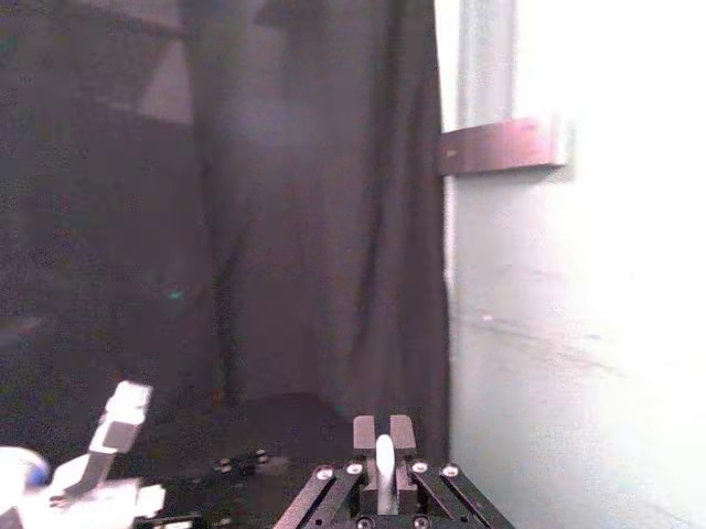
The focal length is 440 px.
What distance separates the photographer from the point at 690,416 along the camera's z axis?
2.028 feet

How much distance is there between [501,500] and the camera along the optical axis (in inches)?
36.21

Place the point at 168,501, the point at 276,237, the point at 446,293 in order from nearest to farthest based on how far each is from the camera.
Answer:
the point at 168,501 < the point at 276,237 < the point at 446,293

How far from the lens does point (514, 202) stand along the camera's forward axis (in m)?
0.825

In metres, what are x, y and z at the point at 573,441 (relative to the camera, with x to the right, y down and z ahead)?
(0.395, 0.316, 0.771)

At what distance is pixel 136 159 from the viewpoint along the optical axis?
0.763m

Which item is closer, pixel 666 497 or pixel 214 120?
pixel 666 497

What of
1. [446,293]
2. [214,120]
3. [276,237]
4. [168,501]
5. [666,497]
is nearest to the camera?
[168,501]

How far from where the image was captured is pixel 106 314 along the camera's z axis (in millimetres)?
785

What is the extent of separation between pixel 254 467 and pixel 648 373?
59.1 centimetres

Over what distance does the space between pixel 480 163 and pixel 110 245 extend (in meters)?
0.699

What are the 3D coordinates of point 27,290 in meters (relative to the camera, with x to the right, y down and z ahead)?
(-0.550, 0.043, 0.727)

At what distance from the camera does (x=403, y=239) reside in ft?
3.128

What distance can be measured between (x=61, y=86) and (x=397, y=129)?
0.613 meters

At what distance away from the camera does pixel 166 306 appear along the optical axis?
82.7 cm

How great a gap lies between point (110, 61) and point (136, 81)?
4.7cm

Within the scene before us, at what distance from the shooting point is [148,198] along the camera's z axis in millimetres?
781

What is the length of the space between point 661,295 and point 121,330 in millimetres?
902

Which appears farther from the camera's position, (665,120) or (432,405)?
(432,405)

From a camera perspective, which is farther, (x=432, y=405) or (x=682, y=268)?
(x=432, y=405)

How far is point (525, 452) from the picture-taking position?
0.856 meters

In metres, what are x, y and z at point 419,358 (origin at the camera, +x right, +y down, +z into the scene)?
(0.151, 0.211, 0.978)

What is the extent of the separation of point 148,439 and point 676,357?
0.889 metres
